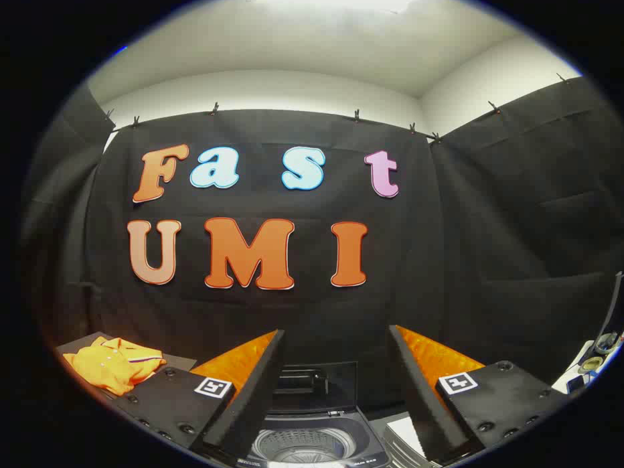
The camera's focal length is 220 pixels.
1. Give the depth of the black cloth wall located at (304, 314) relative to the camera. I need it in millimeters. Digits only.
870
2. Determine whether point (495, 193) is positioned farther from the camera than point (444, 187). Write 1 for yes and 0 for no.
0
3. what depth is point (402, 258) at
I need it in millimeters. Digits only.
1015
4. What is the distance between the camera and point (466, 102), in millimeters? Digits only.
1253
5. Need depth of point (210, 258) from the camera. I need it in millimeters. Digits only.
836
